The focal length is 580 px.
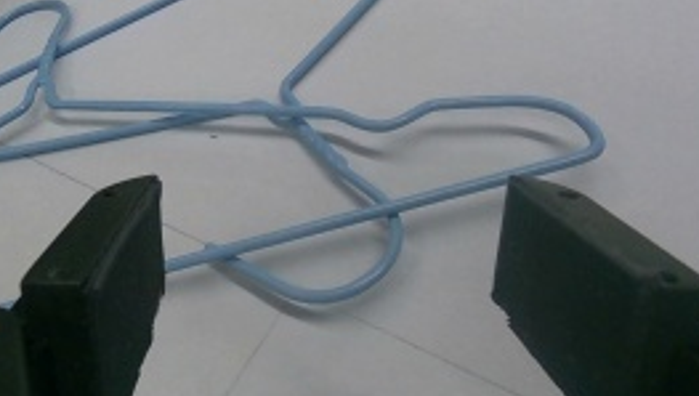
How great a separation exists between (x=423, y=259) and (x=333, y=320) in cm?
3.5

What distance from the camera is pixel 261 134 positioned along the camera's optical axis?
0.745ft

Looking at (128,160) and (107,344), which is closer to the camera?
(107,344)

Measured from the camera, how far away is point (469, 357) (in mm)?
168

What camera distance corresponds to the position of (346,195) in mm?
206

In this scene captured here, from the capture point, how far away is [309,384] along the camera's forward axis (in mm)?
167

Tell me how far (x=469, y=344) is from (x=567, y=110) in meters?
0.094

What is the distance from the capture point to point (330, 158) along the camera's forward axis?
212 millimetres

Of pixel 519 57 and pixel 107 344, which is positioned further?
pixel 519 57

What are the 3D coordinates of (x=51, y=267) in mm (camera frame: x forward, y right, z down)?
(68, -37, 9)

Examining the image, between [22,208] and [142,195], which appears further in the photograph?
[22,208]

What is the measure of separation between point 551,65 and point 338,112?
0.085 meters

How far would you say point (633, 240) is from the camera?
0.272ft

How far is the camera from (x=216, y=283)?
0.618 ft

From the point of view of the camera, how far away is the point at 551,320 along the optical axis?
3.62 inches

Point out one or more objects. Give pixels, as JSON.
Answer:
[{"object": "hangers", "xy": [314, 123]}]

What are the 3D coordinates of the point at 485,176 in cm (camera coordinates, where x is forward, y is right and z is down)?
(20.4, 4.5, -0.7)
